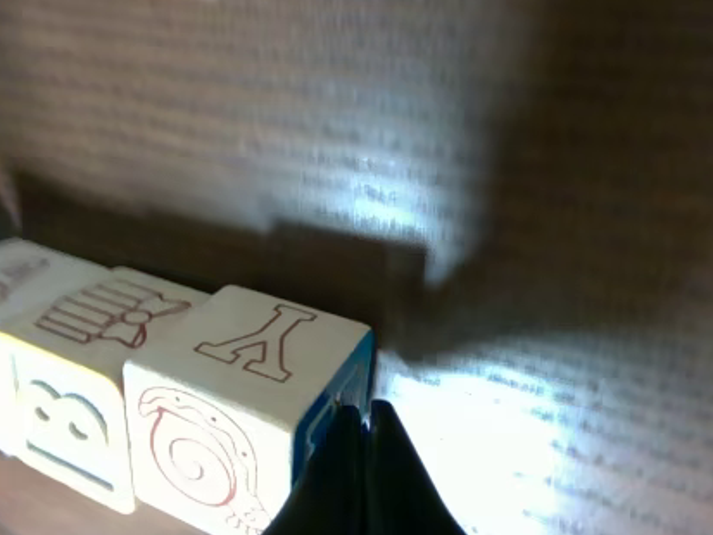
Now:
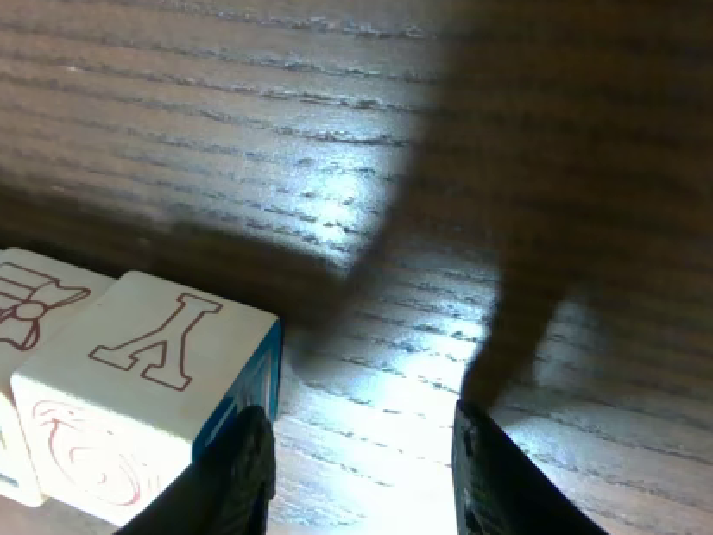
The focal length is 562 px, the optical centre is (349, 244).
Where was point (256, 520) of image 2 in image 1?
on the gripper
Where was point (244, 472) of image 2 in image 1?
on the gripper
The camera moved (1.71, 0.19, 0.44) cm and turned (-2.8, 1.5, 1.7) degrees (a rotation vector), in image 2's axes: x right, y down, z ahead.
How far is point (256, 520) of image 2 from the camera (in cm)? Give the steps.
Same point in image 1: it moves with the camera, so can't triangulate
Depth by eye: about 8.4 cm
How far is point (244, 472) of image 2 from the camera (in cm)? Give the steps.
Same point in image 1: it moves with the camera, so can't triangulate
Depth by eye: about 7.4 cm
